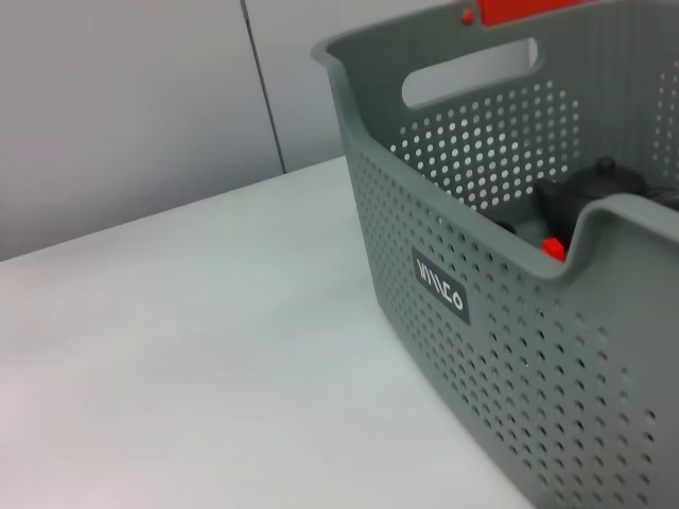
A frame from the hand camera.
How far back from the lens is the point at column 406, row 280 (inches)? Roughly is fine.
Approximately 14 inches.
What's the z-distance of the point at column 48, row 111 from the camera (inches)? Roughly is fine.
It's about 27 inches away.
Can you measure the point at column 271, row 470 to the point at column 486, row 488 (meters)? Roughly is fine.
Approximately 0.12 meters.
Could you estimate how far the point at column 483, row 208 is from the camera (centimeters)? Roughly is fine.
About 52 centimeters.
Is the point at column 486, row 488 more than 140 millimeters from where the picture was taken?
yes
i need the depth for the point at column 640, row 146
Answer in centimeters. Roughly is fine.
About 50 centimeters from the camera.
